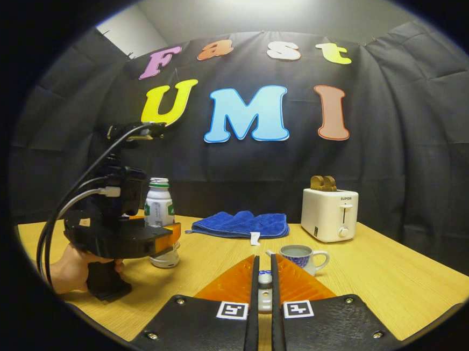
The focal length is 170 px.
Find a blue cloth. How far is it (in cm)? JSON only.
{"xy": [240, 224], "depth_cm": 50.8}
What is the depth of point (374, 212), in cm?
60.5
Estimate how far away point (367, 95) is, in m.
0.64
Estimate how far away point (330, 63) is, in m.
0.68
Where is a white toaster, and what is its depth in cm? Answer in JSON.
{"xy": [329, 215], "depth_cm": 42.9}
